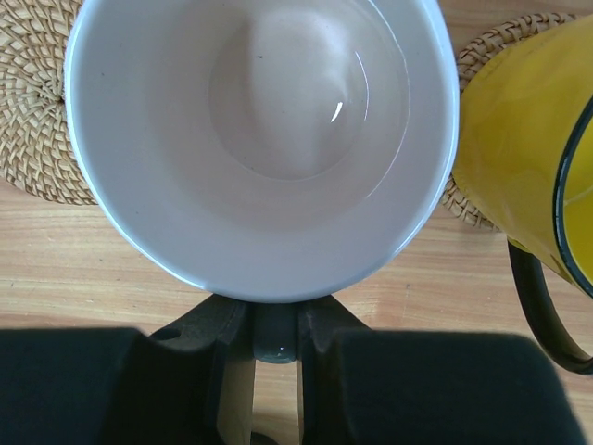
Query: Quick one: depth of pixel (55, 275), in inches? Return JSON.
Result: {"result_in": 8.2}
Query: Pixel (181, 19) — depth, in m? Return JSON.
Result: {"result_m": 0.102}
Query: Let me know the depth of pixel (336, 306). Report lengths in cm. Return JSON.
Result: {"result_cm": 9.3}
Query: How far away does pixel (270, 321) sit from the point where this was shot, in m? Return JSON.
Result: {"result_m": 0.103}
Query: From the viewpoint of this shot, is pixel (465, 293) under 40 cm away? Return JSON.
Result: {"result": true}
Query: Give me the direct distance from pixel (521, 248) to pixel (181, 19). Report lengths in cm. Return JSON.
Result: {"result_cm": 16.3}
